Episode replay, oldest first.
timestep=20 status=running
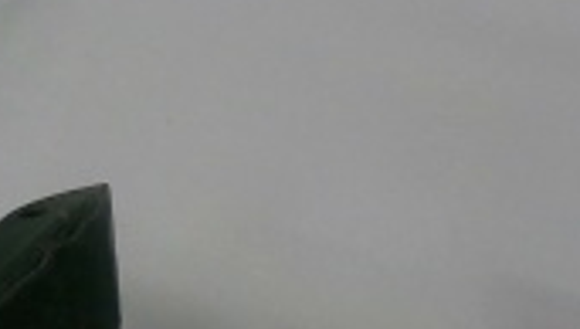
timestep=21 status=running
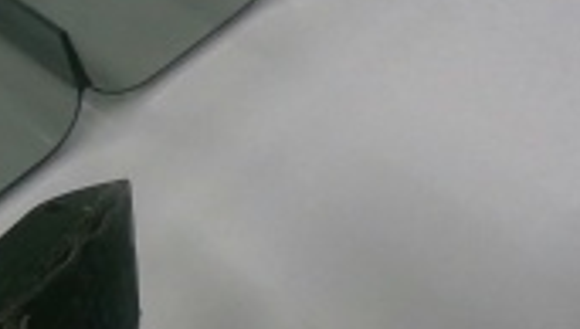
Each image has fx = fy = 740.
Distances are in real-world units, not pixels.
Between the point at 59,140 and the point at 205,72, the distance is 3.5 cm.
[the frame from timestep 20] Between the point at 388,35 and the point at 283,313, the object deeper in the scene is the point at 388,35.
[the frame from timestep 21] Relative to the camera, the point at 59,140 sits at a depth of 15.5 cm.
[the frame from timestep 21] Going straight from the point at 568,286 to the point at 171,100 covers 9.1 cm.
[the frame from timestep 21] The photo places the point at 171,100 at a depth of 16.4 cm.
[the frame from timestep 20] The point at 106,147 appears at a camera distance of 16.8 cm.
